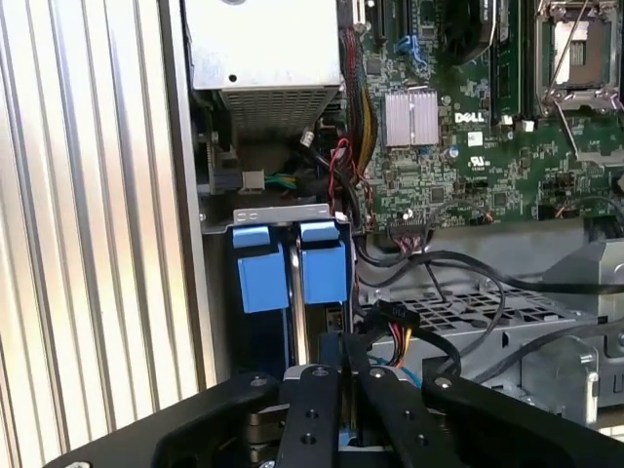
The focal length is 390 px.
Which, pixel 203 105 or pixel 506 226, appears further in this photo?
pixel 506 226

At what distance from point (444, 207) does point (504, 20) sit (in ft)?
0.507

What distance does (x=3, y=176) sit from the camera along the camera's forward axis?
30.5 cm

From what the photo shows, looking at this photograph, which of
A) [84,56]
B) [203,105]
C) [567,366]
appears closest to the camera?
[203,105]

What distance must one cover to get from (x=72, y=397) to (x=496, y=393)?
363 millimetres

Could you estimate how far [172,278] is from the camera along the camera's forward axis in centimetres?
33.3

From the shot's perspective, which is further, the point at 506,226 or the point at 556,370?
the point at 506,226

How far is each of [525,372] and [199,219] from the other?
239 mm

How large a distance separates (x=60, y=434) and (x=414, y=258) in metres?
0.348

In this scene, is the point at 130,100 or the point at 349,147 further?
the point at 130,100

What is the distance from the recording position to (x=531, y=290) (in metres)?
0.315

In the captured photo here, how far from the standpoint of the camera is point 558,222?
359 mm

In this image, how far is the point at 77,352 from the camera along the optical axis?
1.085 ft

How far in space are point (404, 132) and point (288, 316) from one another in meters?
0.187

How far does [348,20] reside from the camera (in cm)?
29.2

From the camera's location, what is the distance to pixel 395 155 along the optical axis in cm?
32.0

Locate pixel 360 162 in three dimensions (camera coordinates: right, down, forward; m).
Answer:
(0.032, -0.051, 0.260)

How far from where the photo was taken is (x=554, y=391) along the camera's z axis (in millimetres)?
235

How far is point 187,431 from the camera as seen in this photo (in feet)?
0.298

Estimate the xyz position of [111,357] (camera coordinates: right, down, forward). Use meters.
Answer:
(-0.177, 0.104, 0.335)

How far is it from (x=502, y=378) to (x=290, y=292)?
0.582 feet

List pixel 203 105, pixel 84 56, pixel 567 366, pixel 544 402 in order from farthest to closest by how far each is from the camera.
pixel 84 56
pixel 544 402
pixel 567 366
pixel 203 105

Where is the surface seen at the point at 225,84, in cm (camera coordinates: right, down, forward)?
(-3.6, -6.4, 16.0)
